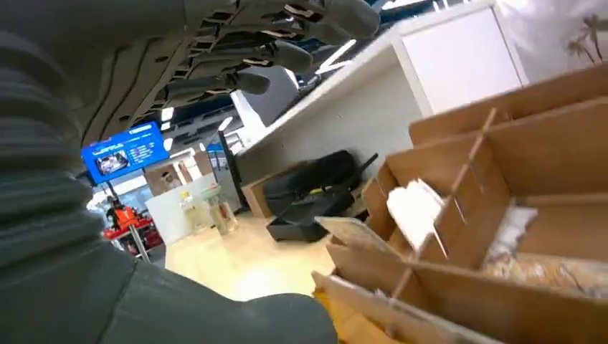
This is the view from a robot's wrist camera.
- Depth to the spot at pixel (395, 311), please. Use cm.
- 15.6 cm.
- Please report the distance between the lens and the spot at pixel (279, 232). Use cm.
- 62.3 cm.
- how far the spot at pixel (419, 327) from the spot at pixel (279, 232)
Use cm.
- 49.7 cm.
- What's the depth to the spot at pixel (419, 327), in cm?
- 14.2 cm.
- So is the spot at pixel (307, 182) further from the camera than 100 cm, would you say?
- No.
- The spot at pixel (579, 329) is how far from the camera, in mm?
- 102 mm.
